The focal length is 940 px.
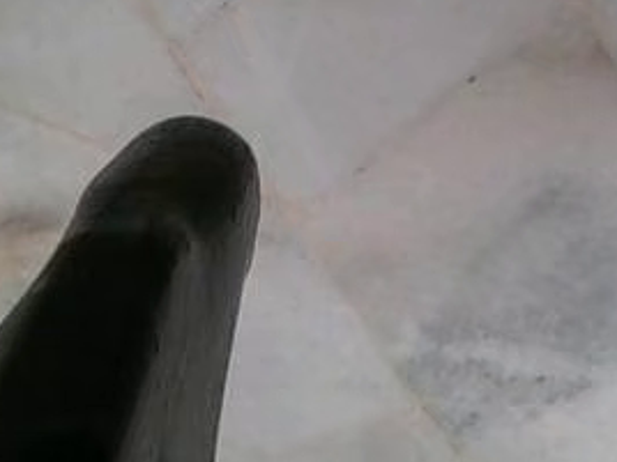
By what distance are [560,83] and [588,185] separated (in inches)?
2.77

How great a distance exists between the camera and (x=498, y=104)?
0.60 metres

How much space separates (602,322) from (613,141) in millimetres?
127

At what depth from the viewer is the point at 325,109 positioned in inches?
25.00

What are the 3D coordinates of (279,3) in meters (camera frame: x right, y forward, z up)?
(-0.019, 0.621, 0.154)

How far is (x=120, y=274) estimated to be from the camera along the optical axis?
0.07 meters

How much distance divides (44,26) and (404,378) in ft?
1.18

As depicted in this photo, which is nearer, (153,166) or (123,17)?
(153,166)

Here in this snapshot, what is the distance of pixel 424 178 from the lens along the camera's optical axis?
2.070ft

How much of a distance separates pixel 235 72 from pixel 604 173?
0.852ft

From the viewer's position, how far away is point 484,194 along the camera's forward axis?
623mm

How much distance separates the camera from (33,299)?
7.3 centimetres

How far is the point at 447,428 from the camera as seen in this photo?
0.68 metres

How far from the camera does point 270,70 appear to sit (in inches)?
25.11

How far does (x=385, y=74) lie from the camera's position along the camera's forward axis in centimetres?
61.6

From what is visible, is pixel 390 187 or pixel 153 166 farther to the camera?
pixel 390 187

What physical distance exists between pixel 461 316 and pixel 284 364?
0.452 ft

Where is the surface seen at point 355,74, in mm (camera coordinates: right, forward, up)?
(32, 622, 106)

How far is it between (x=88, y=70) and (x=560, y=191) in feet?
1.12

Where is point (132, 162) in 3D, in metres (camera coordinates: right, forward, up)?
(-0.017, 0.093, 0.007)

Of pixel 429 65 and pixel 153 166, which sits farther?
pixel 429 65
